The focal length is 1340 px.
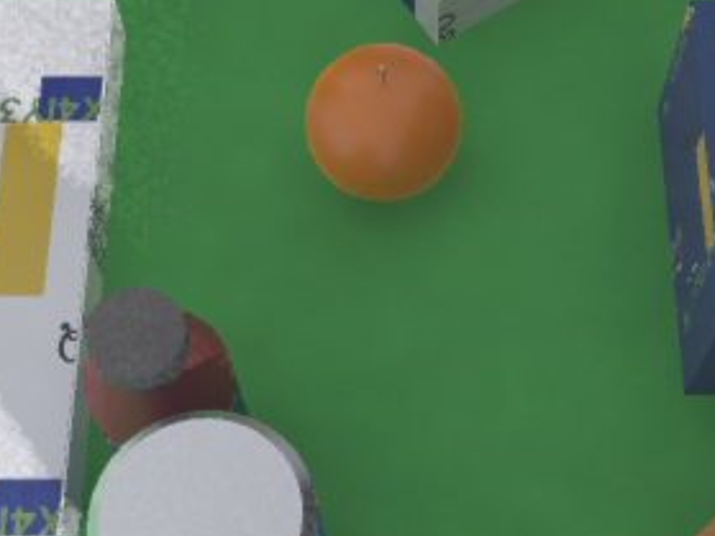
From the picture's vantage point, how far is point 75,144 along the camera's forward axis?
1.791ft

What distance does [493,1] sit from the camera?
588 mm

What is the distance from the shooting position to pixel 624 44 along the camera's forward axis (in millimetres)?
588

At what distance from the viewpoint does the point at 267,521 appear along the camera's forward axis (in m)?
0.378

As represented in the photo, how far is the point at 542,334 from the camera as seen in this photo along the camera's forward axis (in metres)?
0.531

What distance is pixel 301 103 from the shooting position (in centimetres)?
58.1

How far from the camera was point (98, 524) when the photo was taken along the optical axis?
14.93 inches

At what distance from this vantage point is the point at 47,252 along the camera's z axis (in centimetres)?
52.5

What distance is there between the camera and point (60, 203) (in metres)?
0.534
